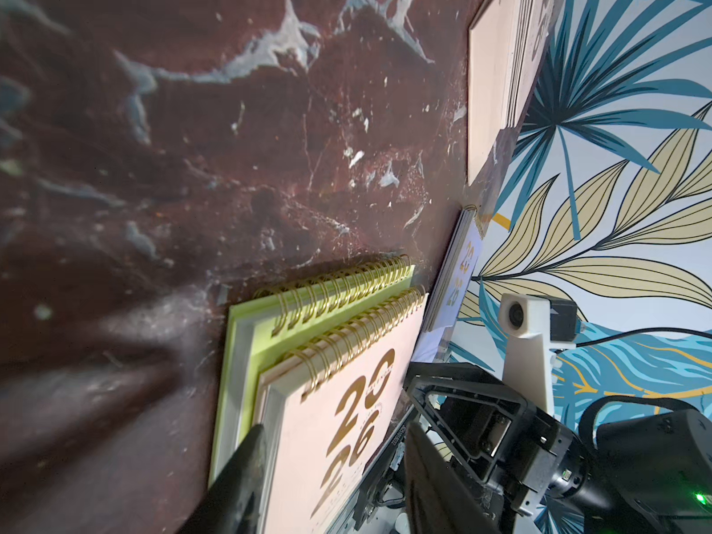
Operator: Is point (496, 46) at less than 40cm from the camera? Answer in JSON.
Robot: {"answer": true}
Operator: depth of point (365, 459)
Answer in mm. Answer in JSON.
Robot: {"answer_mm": 232}
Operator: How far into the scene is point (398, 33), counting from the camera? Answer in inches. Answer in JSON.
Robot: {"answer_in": 5.3}
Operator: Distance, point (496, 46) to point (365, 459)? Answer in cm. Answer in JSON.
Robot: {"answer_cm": 31.6}
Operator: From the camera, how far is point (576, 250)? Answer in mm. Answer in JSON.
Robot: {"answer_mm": 572}
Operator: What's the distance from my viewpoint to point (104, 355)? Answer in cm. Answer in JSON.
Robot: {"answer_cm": 7.1}
